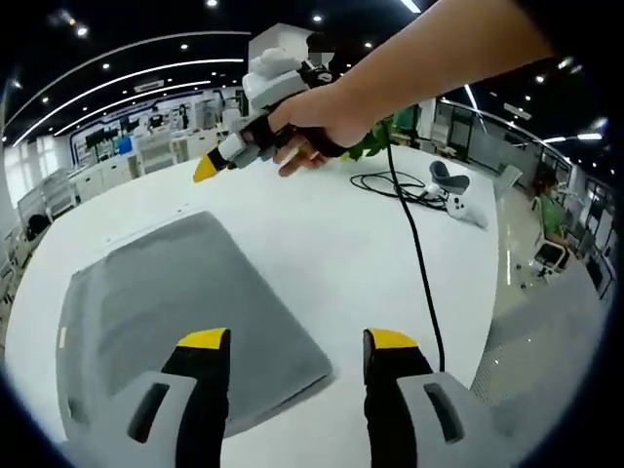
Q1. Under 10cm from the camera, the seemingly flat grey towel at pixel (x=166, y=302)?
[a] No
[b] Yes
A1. a

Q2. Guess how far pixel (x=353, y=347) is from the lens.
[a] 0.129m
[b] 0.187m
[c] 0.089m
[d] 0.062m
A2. b

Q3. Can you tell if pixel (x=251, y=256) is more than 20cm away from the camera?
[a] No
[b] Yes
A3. b

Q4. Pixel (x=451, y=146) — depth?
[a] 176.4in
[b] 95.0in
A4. a

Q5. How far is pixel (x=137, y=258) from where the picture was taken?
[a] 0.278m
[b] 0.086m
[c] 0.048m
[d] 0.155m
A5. a

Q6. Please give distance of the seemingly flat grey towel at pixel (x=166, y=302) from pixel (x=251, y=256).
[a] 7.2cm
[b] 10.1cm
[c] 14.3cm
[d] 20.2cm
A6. c

